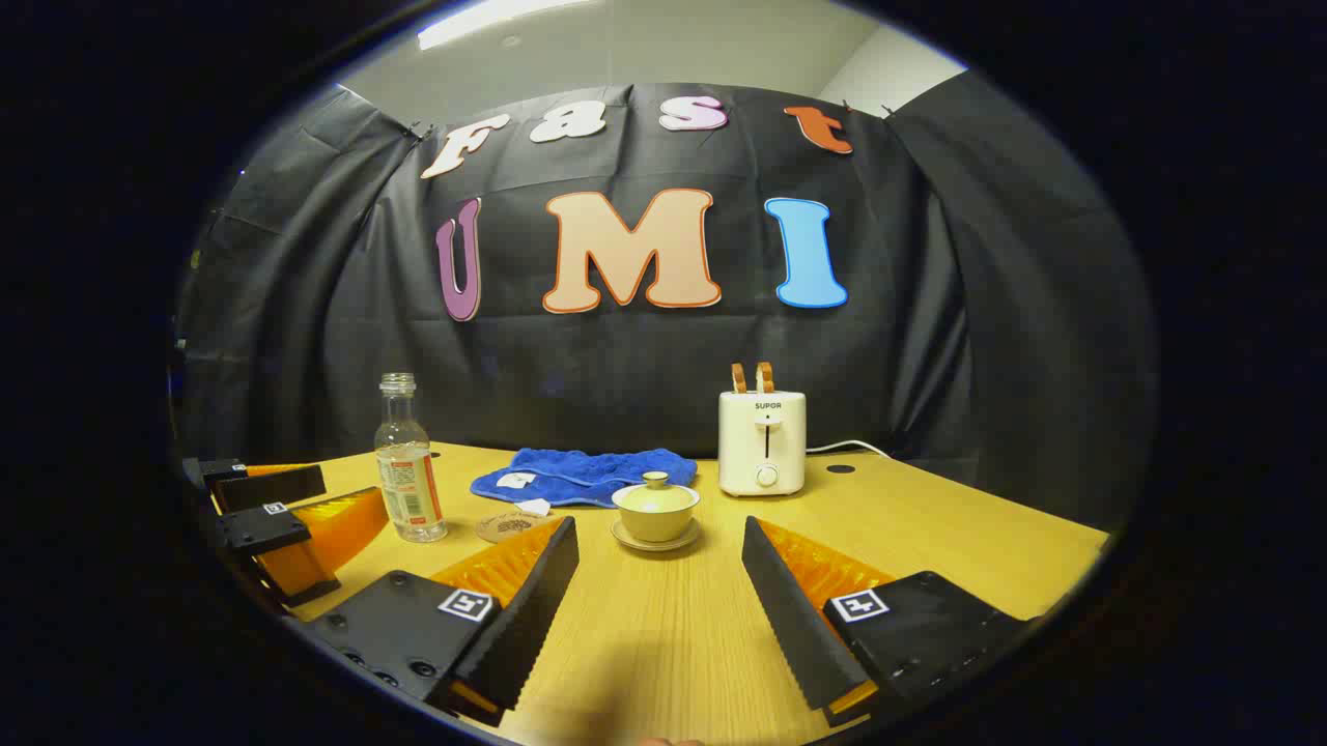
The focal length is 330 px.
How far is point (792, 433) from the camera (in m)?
0.433
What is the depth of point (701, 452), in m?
0.707
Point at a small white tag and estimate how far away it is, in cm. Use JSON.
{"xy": [513, 480], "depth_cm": 48.4}
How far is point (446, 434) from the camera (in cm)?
73.8
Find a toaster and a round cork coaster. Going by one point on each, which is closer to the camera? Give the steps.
Toaster: pixel (762, 415), depth: about 44.0 cm
Round cork coaster: pixel (500, 526), depth: about 32.1 cm
Compare the depths: 32.1 < 44.0
Closer to the camera: round cork coaster
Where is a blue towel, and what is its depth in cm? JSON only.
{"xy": [577, 480], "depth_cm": 47.8}
